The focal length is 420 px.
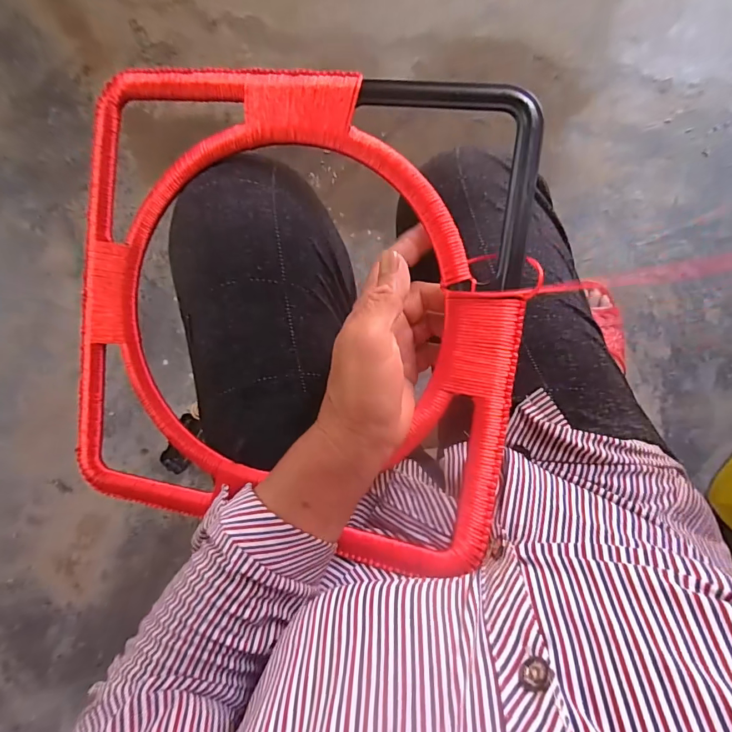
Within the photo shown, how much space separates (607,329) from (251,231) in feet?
1.875

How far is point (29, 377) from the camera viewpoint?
95.5 cm

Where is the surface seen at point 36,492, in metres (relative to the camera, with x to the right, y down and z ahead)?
(-0.644, 0.248, 0.826)

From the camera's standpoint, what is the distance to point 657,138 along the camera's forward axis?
67.3 cm

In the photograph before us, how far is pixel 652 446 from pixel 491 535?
14.8cm

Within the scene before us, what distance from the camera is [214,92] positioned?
12.01 inches

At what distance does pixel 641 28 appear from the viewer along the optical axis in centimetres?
67.4

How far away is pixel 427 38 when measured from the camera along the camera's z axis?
744mm

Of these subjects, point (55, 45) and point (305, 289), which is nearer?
point (305, 289)

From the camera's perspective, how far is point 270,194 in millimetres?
305

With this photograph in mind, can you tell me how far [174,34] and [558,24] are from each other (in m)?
0.705

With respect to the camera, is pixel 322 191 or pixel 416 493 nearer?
pixel 416 493

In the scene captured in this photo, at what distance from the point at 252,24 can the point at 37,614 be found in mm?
1214

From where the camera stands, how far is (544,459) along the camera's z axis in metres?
0.313

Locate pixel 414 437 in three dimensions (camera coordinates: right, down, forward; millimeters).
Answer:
(34, 50, 293)

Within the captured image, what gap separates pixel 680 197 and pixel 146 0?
1.034 metres

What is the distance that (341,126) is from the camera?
28.8cm

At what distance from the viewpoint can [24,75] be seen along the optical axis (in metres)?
0.890

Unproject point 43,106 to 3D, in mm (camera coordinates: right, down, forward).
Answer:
(-650, -523, 851)

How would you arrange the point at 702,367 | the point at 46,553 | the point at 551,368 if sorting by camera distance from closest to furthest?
the point at 551,368, the point at 702,367, the point at 46,553

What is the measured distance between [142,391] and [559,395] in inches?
12.75

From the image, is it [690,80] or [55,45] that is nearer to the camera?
[690,80]

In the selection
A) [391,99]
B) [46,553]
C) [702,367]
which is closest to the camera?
[391,99]
